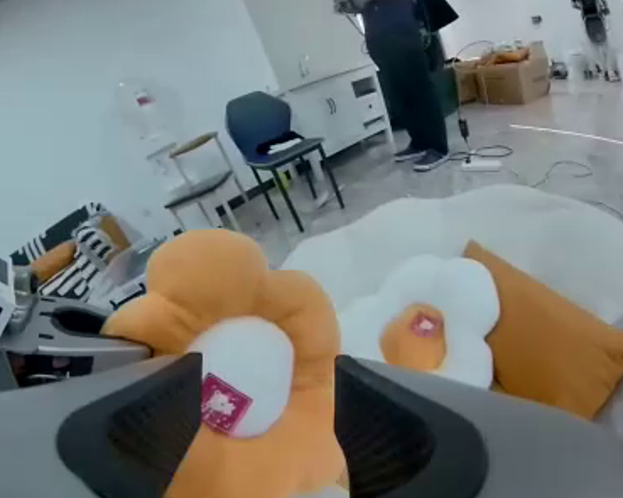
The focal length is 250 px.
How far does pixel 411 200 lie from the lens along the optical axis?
673mm

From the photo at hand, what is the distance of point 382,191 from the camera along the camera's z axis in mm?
1490

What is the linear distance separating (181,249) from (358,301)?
39.4 cm

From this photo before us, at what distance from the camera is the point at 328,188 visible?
1.809m

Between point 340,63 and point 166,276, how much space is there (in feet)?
9.668

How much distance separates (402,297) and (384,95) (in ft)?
7.980

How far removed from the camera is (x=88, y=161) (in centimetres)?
139.1

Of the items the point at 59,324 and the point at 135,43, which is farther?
the point at 135,43

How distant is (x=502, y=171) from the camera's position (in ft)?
4.035

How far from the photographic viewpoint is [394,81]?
1.394m

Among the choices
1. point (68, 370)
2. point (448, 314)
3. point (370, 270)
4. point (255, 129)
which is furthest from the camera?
point (255, 129)

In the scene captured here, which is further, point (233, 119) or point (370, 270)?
point (233, 119)

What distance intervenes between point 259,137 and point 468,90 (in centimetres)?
272.3

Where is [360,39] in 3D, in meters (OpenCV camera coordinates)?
(0.634, -2.347, 2.405)

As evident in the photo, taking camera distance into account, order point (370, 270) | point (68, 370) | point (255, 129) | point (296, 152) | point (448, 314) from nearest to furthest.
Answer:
point (68, 370) → point (448, 314) → point (370, 270) → point (296, 152) → point (255, 129)

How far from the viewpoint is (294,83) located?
65.61 inches

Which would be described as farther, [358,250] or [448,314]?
[358,250]

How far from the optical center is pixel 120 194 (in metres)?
1.600

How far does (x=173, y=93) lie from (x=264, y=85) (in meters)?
0.785

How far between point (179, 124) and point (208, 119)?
234mm

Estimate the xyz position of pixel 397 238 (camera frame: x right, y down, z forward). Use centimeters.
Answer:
(21.1, -2.4, 62.3)

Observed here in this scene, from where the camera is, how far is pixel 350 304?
1.779 ft

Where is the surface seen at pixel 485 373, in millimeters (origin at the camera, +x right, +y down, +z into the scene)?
(267, 188, 342)
